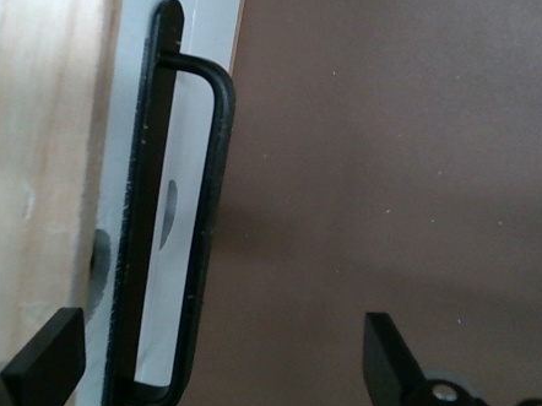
The handle @ column 209, row 217: how do the jaws need to move on all three axes to get there? (Unit: meters) Just the number. Use signs: + is right and up and forward.
Answer:
[-0.01, 0.04, 0.03]
